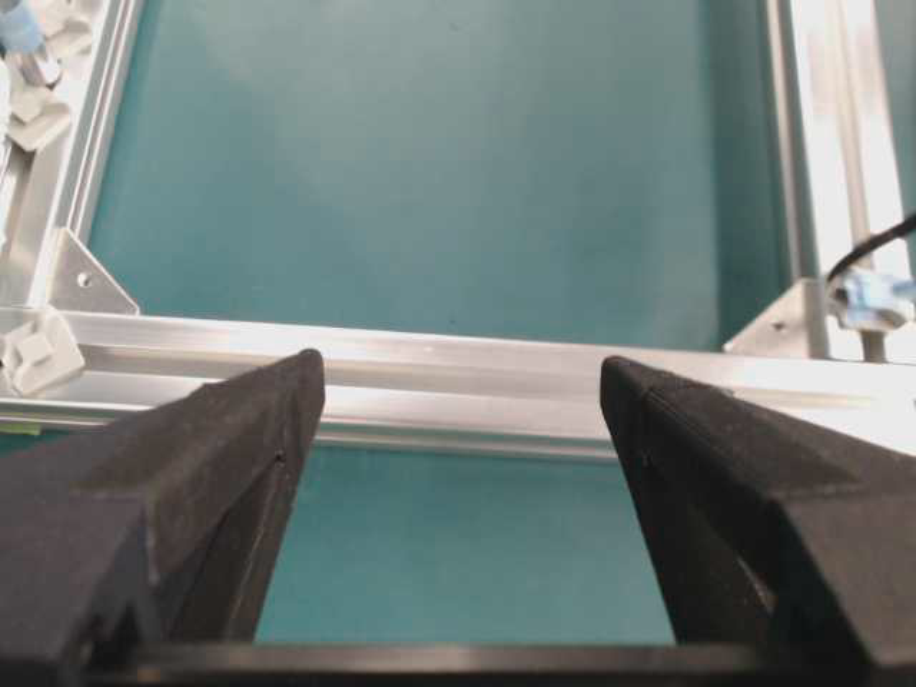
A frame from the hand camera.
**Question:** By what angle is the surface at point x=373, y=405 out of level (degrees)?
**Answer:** 1 degree

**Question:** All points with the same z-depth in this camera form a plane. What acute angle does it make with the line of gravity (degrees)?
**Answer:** 69 degrees

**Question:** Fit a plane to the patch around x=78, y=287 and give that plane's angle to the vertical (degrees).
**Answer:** 79 degrees

